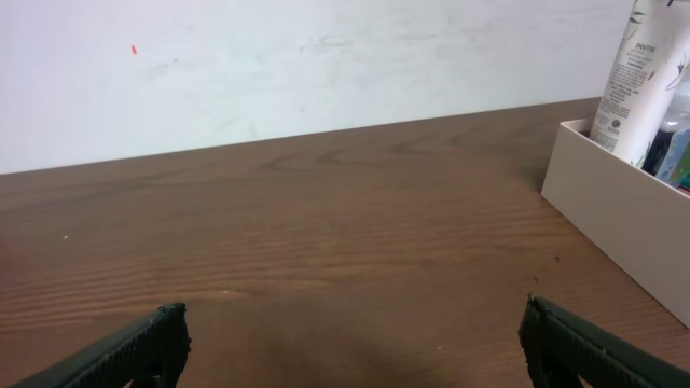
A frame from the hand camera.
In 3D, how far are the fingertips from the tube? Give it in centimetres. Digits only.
33.8
